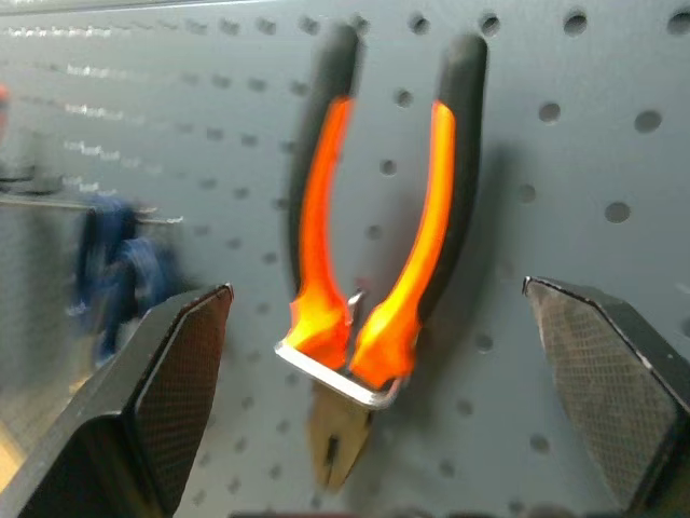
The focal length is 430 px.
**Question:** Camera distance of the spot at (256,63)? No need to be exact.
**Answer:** 18 cm from the camera.

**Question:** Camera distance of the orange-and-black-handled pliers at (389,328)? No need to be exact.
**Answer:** 13 cm from the camera.

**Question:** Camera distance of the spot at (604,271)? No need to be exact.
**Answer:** 12 cm from the camera.

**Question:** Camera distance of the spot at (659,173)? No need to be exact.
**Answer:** 11 cm from the camera.

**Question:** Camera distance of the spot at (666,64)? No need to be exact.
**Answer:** 11 cm from the camera.

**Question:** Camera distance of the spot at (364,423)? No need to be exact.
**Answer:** 15 cm from the camera.

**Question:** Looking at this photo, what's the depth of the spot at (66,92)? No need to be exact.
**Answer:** Approximately 29 cm.

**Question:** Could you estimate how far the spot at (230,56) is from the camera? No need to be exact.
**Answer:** It's roughly 19 cm from the lens.

